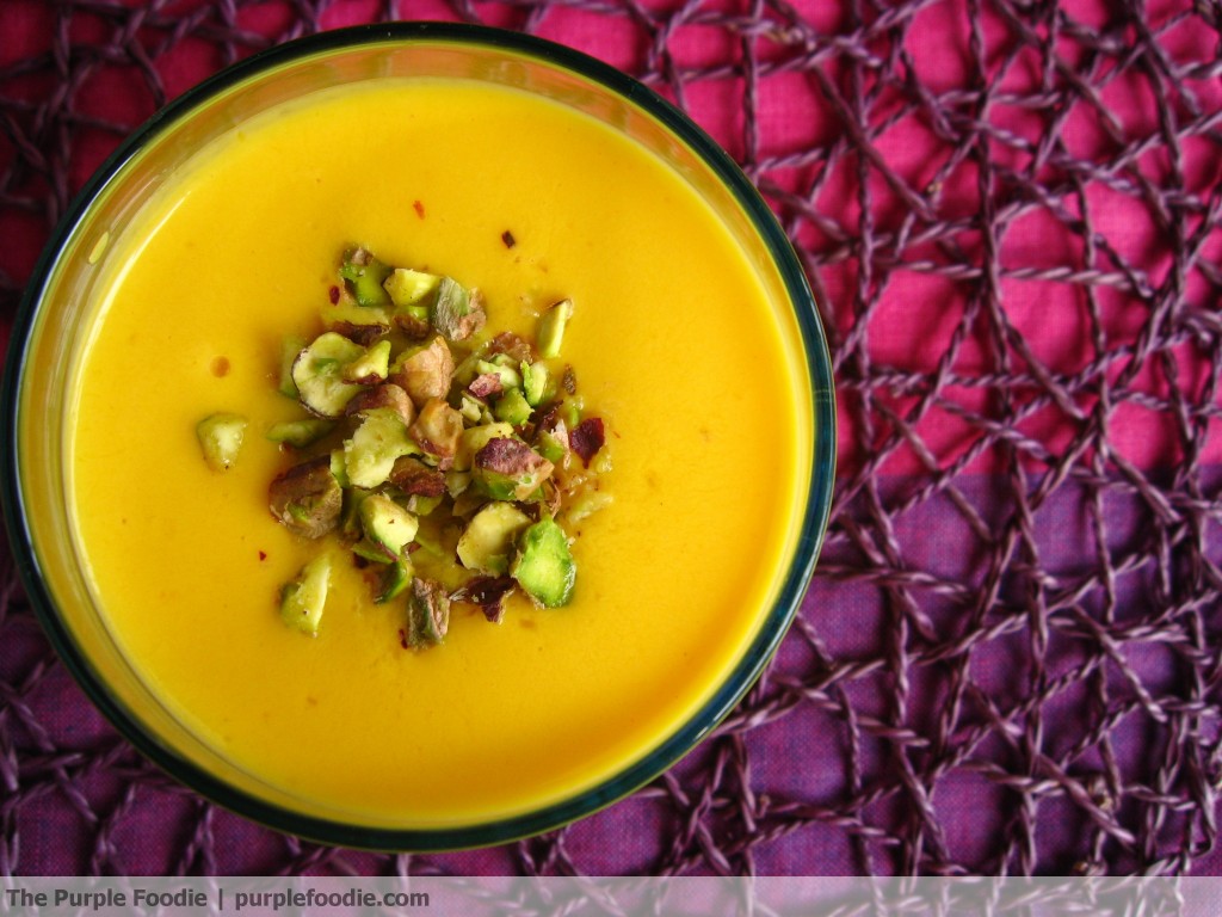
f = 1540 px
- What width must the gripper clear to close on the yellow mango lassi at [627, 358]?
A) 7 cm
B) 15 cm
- A)
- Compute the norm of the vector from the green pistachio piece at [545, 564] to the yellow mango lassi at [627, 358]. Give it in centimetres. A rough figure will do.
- 2 cm
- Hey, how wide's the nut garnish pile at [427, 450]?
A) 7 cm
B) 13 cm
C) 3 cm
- C)
